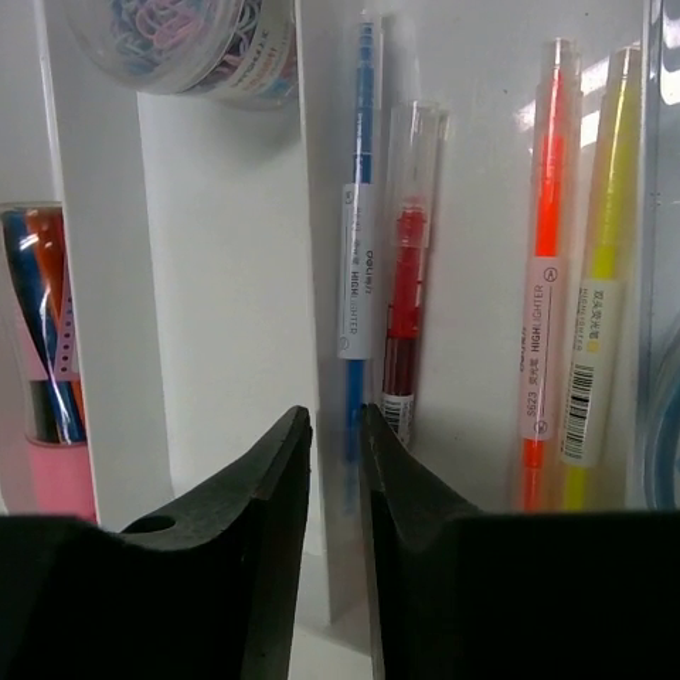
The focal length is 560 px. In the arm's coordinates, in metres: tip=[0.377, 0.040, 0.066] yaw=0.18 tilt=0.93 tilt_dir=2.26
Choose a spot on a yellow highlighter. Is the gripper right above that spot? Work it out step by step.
Yellow highlighter: at (599, 255)
Going straight down, the gripper lands at: (384, 399)
Offset right in the picture ≈ 0.059 m
Offset up in the picture ≈ 0.041 m
Picture right, in the arm's axes = (cos(yaw), sin(yaw)) = (cos(0.18), sin(0.18)) = (0.984, 0.179)
Picture up, in the arm's axes = (-sin(yaw), cos(yaw)) = (-0.179, 0.984)
Move = offset right * picture right + offset up * picture up = 0.059 * (0.984, 0.179) + 0.041 * (-0.179, 0.984) = (0.051, 0.051) m
New position = tip + move = (0.377, 0.040) + (0.051, 0.051) = (0.428, 0.091) m
Distance to move = sqrt(0.051^2 + 0.051^2) = 0.072 m
Lined up (within 0.02 m)? 0.072 >= 0.02, so no
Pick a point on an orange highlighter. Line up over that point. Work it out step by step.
Orange highlighter: at (546, 255)
Going straight down, the gripper lands at: (384, 399)
Offset right in the picture ≈ 0.047 m
Offset up in the picture ≈ 0.041 m
Picture right, in the arm's axes = (cos(yaw), sin(yaw)) = (cos(0.18), sin(0.18)) = (0.984, 0.179)
Picture up, in the arm's axes = (-sin(yaw), cos(yaw)) = (-0.179, 0.984)
Move = offset right * picture right + offset up * picture up = 0.047 * (0.984, 0.179) + 0.041 * (-0.179, 0.984) = (0.039, 0.049) m
New position = tip + move = (0.377, 0.040) + (0.039, 0.049) = (0.416, 0.089) m
Distance to move = sqrt(0.039^2 + 0.049^2) = 0.063 m
Lined up before the move (within 0.02 m)? 0.063 >= 0.02, so no
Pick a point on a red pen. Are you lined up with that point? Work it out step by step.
Red pen: at (404, 271)
Going straight down, the gripper lands at: (384, 399)
Offset right in the picture ≈ 0.007 m
Offset up in the picture ≈ 0.038 m
Picture right, in the arm's axes = (cos(yaw), sin(yaw)) = (cos(0.18), sin(0.18)) = (0.984, 0.179)
Picture up, in the arm's axes = (-sin(yaw), cos(yaw)) = (-0.179, 0.984)
Move = offset right * picture right + offset up * picture up = 0.007 * (0.984, 0.179) + 0.038 * (-0.179, 0.984) = (0.000, 0.039) m
New position = tip + move = (0.377, 0.040) + (0.000, 0.039) = (0.377, 0.079) m
Distance to move = sqrt(0.000^2 + 0.039^2) = 0.039 m
Lined up (within 0.02 m)? 0.039 >= 0.02, so no
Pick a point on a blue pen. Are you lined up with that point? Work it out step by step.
Blue pen: at (359, 255)
Going straight down, the gripper lands at: (384, 399)
Offset right in the picture ≈ -0.002 m
Offset up in the picture ≈ 0.043 m
Picture right, in the arm's axes = (cos(yaw), sin(yaw)) = (cos(0.18), sin(0.18)) = (0.984, 0.179)
Picture up, in the arm's axes = (-sin(yaw), cos(yaw)) = (-0.179, 0.984)
Move = offset right * picture right + offset up * picture up = -0.002 * (0.984, 0.179) + 0.043 * (-0.179, 0.984) = (-0.010, 0.042) m
New position = tip + move = (0.377, 0.040) + (-0.010, 0.042) = (0.367, 0.082) m
Distance to move = sqrt((-0.010)^2 + 0.042^2) = 0.043 m
Lined up (within 0.02 m)? 0.043 >= 0.02, so no
